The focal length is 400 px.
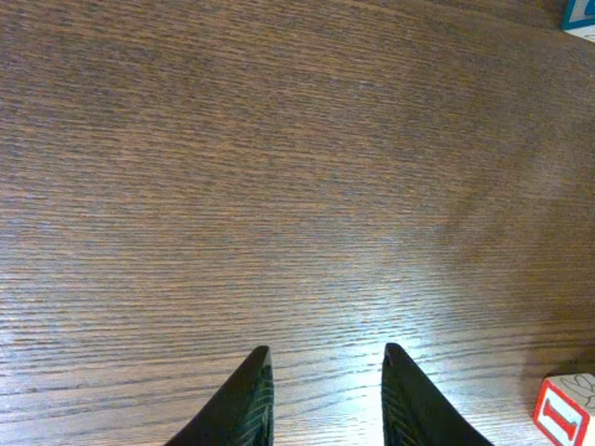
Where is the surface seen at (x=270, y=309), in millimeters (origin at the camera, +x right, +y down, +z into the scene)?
(-10, 35, 164)

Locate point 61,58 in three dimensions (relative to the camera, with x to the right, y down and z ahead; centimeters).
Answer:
(-7.1, -5.0, 12.7)

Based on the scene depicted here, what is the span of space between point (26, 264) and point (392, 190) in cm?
13.3

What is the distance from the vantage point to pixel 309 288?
0.164 meters

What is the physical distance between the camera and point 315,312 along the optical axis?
0.551ft

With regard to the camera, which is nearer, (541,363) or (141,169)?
(141,169)

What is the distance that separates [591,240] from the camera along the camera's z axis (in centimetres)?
18.6

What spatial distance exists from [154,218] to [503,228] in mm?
146

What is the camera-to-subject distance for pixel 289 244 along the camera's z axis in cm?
15.7

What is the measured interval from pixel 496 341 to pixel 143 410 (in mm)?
163

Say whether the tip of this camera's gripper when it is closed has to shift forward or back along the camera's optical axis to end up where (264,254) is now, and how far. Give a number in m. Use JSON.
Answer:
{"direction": "forward", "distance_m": 0.062}

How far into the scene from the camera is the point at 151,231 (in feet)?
0.481

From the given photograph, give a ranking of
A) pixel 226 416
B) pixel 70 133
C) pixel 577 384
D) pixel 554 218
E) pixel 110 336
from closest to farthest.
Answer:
pixel 226 416
pixel 70 133
pixel 110 336
pixel 554 218
pixel 577 384

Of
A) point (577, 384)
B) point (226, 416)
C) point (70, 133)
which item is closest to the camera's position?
point (226, 416)

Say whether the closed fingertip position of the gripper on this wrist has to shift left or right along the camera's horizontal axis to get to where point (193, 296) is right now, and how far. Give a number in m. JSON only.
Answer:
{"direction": "left", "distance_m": 0.046}

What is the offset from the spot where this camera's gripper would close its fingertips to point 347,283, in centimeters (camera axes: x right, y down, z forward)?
(1.4, -0.9, 7.2)

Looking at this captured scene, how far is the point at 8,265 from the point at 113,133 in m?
0.057

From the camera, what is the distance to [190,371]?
164 mm

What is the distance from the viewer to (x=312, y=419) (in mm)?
183

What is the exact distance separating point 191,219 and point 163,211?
10 millimetres

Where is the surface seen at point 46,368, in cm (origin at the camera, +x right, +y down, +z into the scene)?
(-9.1, 5.3, 15.3)

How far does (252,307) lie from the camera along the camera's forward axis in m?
0.162

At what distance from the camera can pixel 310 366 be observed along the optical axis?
0.573 ft

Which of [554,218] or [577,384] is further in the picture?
[577,384]

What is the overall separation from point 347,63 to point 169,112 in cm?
6.4

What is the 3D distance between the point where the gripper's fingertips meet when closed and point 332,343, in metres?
0.081

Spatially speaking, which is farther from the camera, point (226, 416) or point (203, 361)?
point (203, 361)
